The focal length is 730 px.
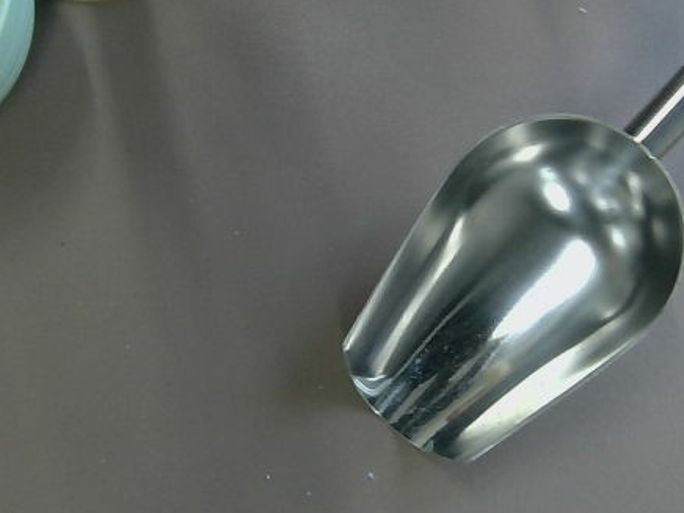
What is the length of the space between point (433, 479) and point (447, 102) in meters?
0.164

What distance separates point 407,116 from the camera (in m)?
0.325

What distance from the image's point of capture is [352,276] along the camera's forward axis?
317 millimetres

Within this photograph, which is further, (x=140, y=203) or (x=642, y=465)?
(x=140, y=203)

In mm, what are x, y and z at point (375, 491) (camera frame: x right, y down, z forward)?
(14, 100, 303)

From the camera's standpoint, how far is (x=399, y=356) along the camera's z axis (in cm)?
29.5

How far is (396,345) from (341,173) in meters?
0.082

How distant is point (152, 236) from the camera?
0.329 meters

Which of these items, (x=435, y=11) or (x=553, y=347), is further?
(x=435, y=11)

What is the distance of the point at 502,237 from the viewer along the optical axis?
0.285m

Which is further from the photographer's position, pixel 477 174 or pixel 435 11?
pixel 435 11

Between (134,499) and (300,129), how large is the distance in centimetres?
17.6

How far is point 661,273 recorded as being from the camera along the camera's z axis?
0.276m

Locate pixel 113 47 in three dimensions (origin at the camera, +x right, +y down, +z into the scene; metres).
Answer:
(-0.103, -0.095, 0.344)

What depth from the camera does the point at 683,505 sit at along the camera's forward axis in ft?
0.944

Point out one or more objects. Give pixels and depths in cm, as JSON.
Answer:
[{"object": "metal scoop", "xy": [526, 291], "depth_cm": 28.4}]

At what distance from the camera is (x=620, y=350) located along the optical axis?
0.281 metres

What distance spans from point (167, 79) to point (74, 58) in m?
0.044
